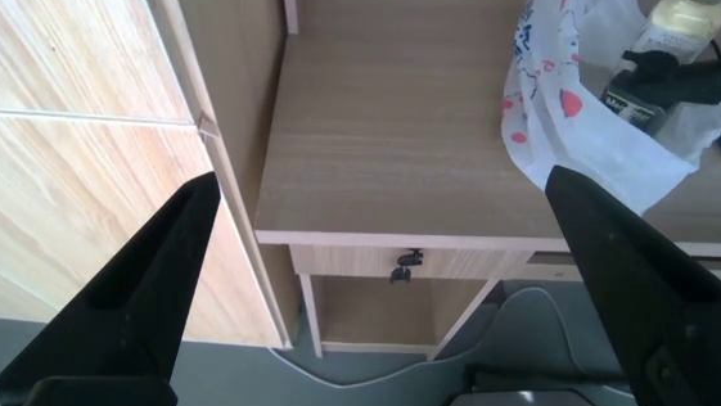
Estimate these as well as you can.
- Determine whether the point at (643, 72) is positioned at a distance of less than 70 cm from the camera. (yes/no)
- Yes.
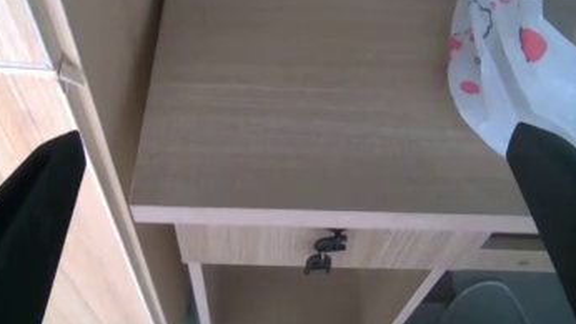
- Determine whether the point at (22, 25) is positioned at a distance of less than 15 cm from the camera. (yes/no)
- No.
